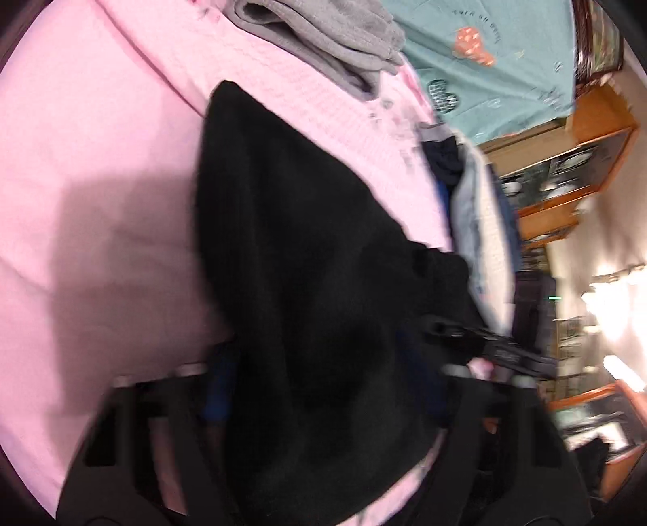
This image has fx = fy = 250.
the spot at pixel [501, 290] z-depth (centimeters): 57
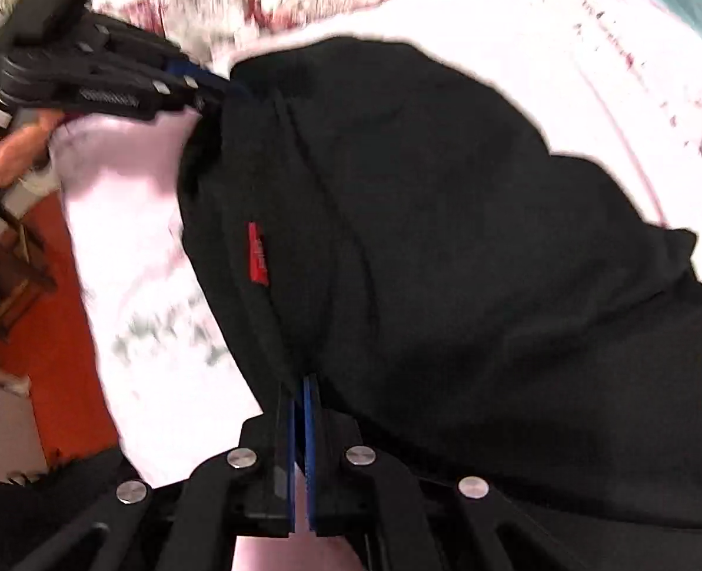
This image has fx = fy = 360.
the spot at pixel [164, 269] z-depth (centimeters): 17
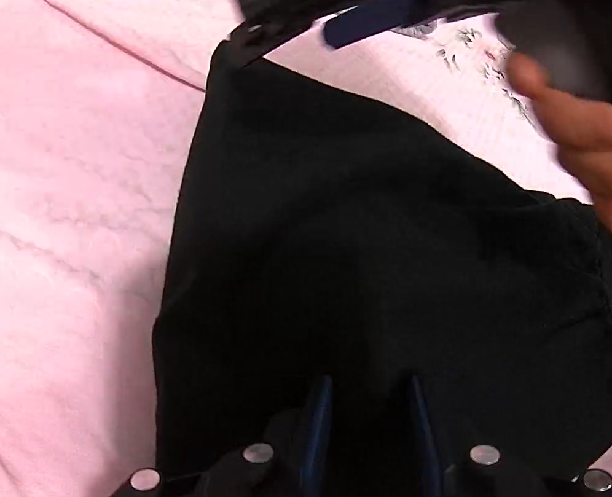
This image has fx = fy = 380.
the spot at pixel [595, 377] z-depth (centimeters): 15
